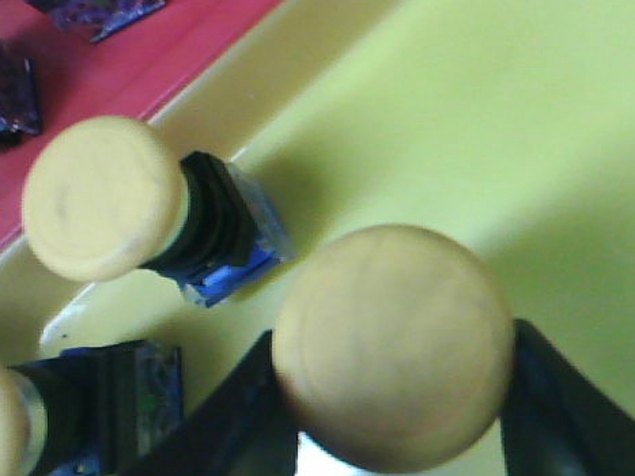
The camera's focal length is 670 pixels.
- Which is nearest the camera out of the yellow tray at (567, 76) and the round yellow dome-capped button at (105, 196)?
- The round yellow dome-capped button, by the look of it.
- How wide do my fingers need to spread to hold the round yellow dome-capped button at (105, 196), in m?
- Somewhere near 0.038m.
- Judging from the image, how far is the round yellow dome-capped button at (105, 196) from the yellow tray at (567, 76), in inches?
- I'd say 5.5in.
